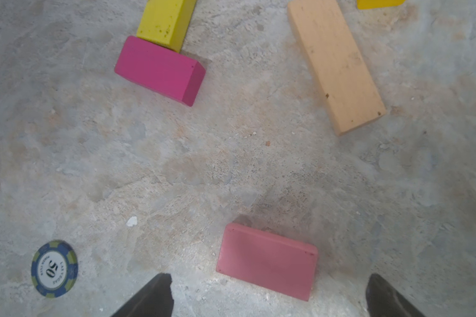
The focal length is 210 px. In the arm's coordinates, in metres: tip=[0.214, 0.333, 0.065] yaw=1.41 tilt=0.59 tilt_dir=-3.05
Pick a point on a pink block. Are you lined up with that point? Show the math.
Pink block: at (272, 261)
Where the gripper would land: (277, 255)
Offset right in the picture ≈ -0.003 m
Offset up in the picture ≈ -0.004 m
Picture right, in the arm's axes = (cos(yaw), sin(yaw)) = (cos(1.41), sin(1.41)) = (0.160, 0.987)
Picture up, in the arm's axes = (-sin(yaw), cos(yaw)) = (-0.987, 0.160)
Move = offset right × picture right + offset up × picture up = -0.003 × (0.160, 0.987) + (-0.004) × (-0.987, 0.160) = (0.003, -0.004) m
Target = tip + move = (0.214, 0.333) + (0.003, -0.004) = (0.217, 0.329) m
Length of the move = √(0.003² + (-0.004)²) = 0.005 m
Lined up (within 0.02 m)? 0.005 < 0.02, so yes
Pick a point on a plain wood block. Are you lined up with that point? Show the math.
Plain wood block: at (321, 30)
Where the gripper would land: (277, 255)
Offset right in the picture ≈ 0.029 m
Offset up in the picture ≈ 0.134 m
Picture right, in the arm's axes = (cos(yaw), sin(yaw)) = (cos(1.41), sin(1.41)) = (0.160, 0.987)
Picture up, in the arm's axes = (-sin(yaw), cos(yaw)) = (-0.987, 0.160)
Move = offset right × picture right + offset up × picture up = 0.029 × (0.160, 0.987) + 0.134 × (-0.987, 0.160) = (-0.128, 0.050) m
Target = tip + move = (0.214, 0.333) + (-0.128, 0.050) = (0.086, 0.383) m
Length of the move = √((-0.128)² + 0.050²) = 0.137 m
Lined up (within 0.02 m)? 0.137 ≥ 0.02, so no
